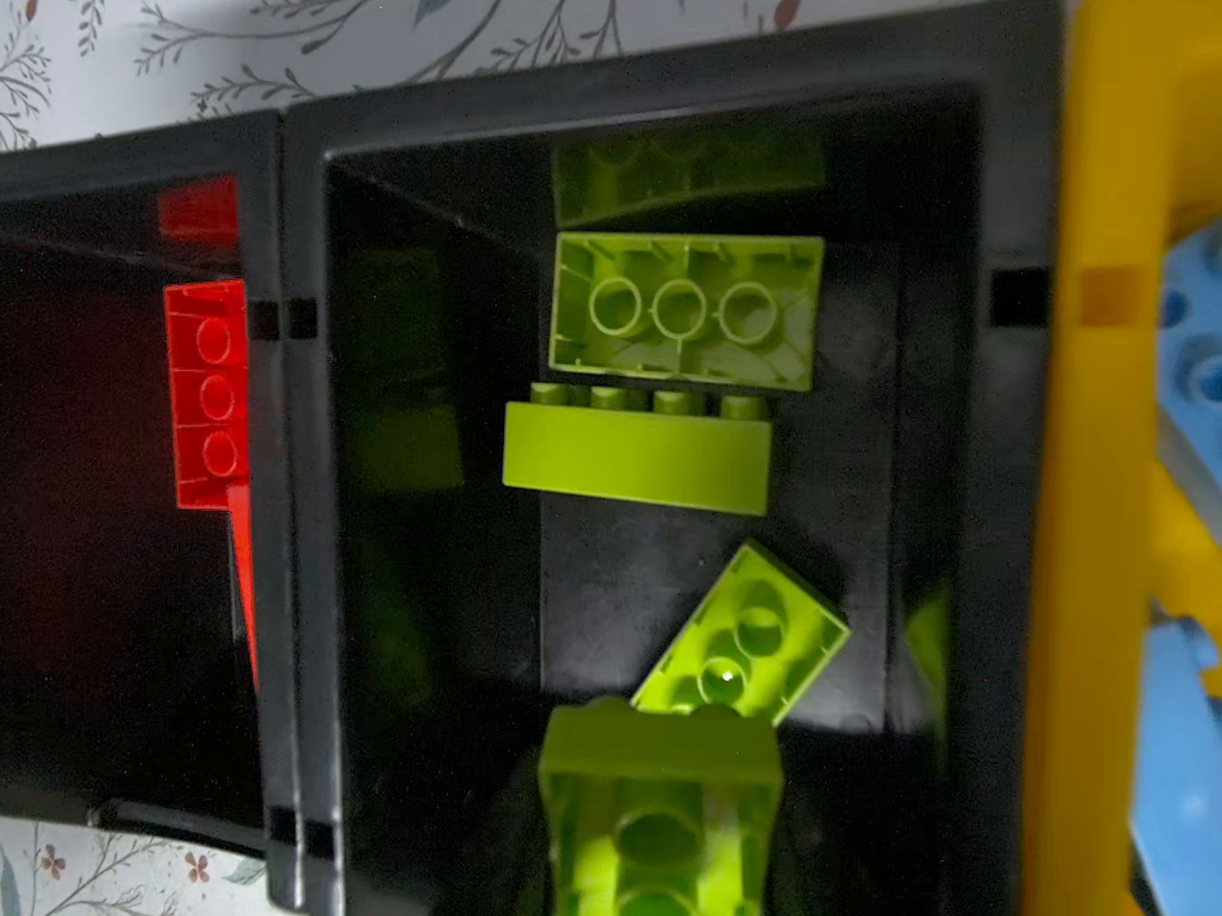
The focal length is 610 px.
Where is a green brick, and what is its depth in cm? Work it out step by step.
Position in the image: (690, 307)
Endpoints: (554, 294), (816, 315)
Apparent size = √((816 − 554)² + (315 − 294)²) = 263 px
Physical size ≈ 6.3 cm
Distance from the camera = focal length × physical size / apparent size = 610 × 6.3 / 263 = 14.6 cm
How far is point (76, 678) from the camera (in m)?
0.169
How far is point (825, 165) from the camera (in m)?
0.102
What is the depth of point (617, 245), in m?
0.145
